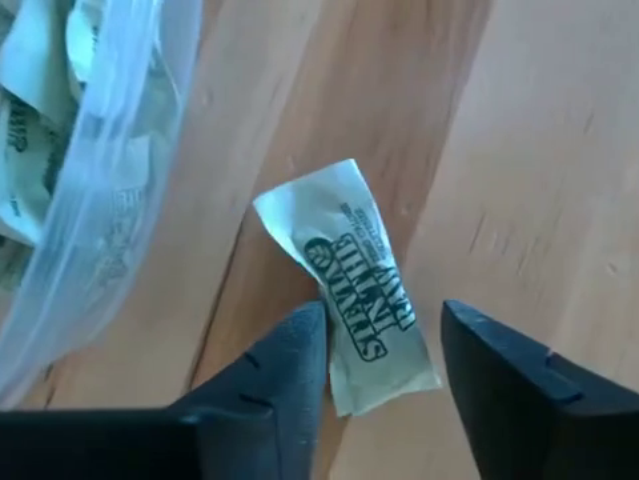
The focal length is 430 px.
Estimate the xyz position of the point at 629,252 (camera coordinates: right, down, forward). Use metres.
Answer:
(0.082, 0.003, 0.109)

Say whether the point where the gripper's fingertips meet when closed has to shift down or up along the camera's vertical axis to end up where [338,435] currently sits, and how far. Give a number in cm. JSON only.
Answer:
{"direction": "down", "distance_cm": 3.2}

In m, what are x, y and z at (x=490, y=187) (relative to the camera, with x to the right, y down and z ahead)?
(0.046, -0.014, 0.112)

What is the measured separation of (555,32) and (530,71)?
0.013 meters

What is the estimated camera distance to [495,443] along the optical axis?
0.074 meters

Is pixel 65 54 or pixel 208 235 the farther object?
pixel 208 235

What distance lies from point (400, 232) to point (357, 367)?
36mm

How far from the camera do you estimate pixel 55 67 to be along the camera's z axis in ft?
0.290

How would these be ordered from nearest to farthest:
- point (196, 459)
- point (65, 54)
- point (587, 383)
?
point (196, 459) → point (587, 383) → point (65, 54)

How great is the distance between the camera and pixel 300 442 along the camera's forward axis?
0.075 m

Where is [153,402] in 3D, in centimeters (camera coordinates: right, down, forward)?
(-4.3, 4.2, 11.4)

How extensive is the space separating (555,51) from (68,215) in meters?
0.127

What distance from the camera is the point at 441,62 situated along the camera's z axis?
0.375ft

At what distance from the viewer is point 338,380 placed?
10.6cm

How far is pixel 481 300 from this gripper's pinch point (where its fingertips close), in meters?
0.025

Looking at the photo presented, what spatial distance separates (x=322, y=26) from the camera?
0.383 ft

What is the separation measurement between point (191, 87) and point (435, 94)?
66 mm

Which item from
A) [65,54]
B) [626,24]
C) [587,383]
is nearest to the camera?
[587,383]

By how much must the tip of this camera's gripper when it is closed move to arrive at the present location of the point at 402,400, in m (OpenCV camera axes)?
(0.004, 0.023, 0.002)

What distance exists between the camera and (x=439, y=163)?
0.113 meters

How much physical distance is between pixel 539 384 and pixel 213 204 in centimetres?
8.7

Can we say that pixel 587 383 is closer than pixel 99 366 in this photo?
Yes

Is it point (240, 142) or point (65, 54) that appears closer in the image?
point (65, 54)

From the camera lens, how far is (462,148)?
0.370 ft

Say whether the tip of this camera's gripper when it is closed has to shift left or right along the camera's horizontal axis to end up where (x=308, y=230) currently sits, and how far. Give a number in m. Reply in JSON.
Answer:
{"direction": "left", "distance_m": 0.020}

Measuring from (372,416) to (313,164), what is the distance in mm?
67

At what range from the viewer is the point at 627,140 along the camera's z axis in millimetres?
111
